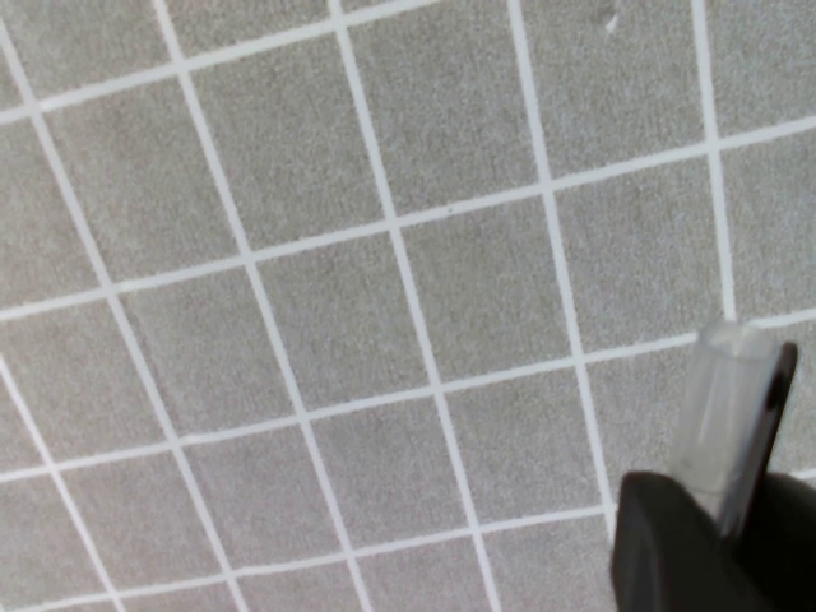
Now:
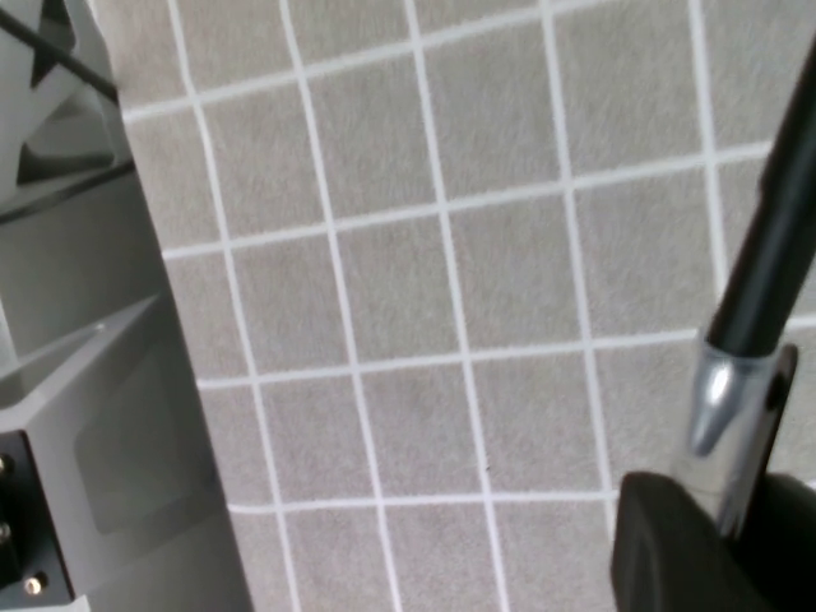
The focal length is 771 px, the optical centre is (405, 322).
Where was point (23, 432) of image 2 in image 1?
out of view
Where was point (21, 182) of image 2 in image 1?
out of view
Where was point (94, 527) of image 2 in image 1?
out of view
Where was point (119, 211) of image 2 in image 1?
out of view
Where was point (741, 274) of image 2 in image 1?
moved
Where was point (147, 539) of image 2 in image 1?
out of view
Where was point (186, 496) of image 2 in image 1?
out of view
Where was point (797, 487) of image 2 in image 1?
on the gripper
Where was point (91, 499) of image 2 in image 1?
out of view
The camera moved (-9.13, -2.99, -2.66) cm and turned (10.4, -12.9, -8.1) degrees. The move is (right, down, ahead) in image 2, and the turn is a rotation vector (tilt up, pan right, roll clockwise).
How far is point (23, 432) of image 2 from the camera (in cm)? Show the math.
Match in image 1: out of view, so can't triangulate
Depth ≈ 28.7 cm
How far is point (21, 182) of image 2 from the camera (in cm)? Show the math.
Match in image 1: out of view, so can't triangulate
Depth ≈ 39.5 cm
